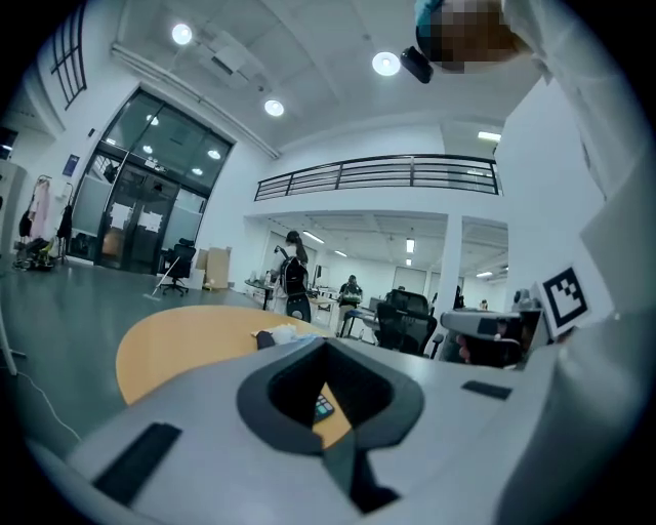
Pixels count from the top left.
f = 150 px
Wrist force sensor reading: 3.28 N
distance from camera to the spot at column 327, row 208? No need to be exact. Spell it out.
two hundred ninety centimetres
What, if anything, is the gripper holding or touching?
Nothing that can be seen
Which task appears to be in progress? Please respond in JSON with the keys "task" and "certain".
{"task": "possibly reaching toward a small object with buttons on the table", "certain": false}
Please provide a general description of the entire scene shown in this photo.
The photo shows a bright, high-ceilinged indoor workspace with white walls, a railed upper level and large glass doors on the left. A light wooden table with a rounded edge stands in the foreground, while people, desks and office chairs are visible in the background. A clothes rack stands near the doors, and a black-and-white square marker is visible on the right.
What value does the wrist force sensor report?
The wrist force sensor reports 3.28 N.
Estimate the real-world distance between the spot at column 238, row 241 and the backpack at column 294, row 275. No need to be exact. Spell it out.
three hundred forty centimetres
